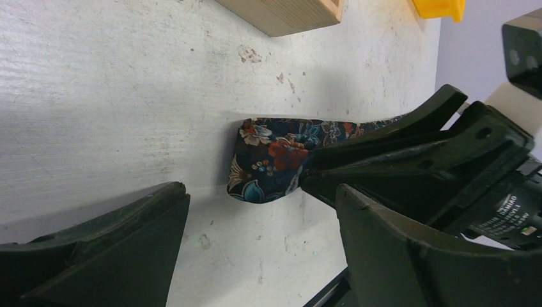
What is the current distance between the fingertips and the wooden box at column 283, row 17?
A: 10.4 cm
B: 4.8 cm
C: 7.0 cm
A
